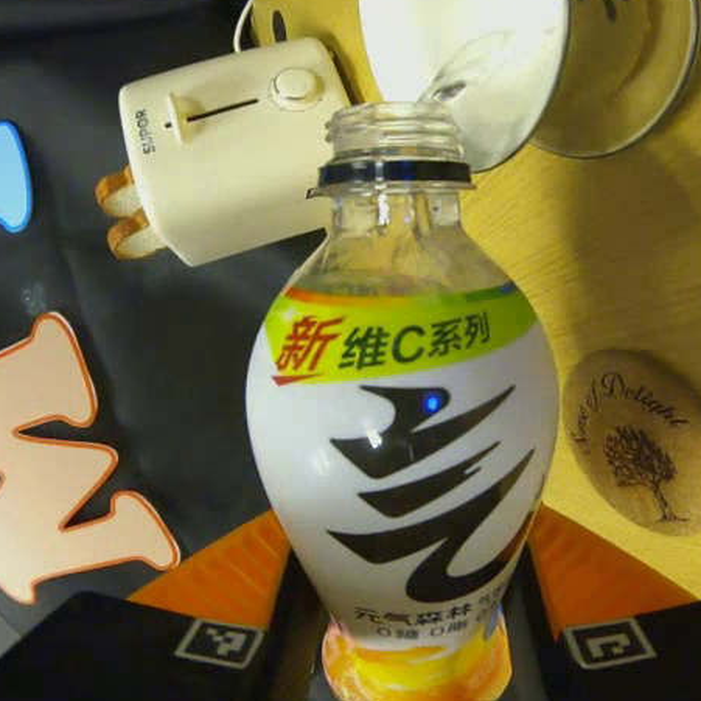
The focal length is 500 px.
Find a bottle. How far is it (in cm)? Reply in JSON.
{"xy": [398, 383], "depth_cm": 7.4}
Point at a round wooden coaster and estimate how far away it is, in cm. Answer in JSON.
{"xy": [641, 425], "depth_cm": 17.5}
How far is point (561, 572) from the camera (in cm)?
9.0
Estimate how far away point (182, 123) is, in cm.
28.4
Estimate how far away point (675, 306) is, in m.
0.147
